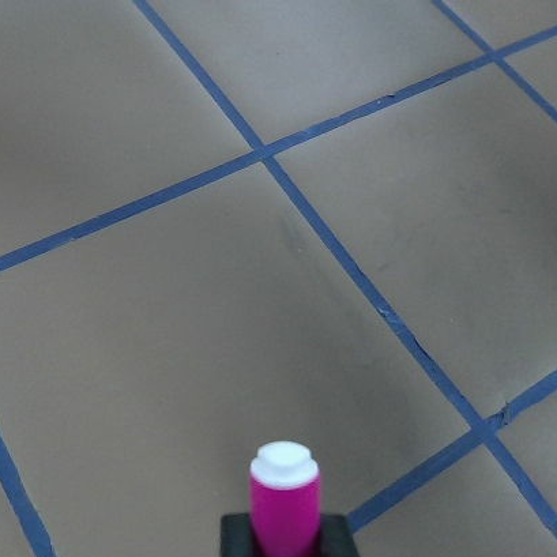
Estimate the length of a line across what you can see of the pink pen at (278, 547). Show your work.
True size ≈ 1.3 cm
Edge pixels: (258, 547), (316, 547)
Size in pixels = 316 - 258 = 58 px
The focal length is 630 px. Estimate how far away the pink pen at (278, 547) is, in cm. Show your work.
Distance from the camera = focal length × true size / size in pixels = 630 × 1.3 / 58 = 14.1 cm
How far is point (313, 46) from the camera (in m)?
0.509
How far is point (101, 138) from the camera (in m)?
0.441
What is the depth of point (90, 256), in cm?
39.8
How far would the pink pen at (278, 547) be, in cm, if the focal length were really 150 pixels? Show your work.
Distance from the camera = focal length × true size / size in pixels = 150 × 1.3 / 58 = 3.4 cm
